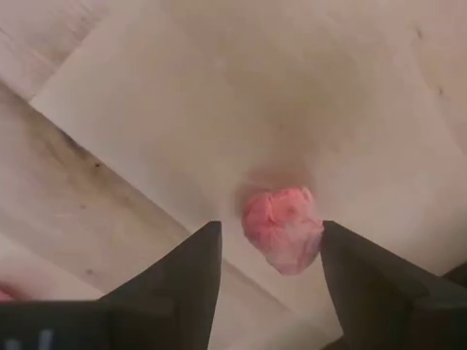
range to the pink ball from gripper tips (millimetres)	3
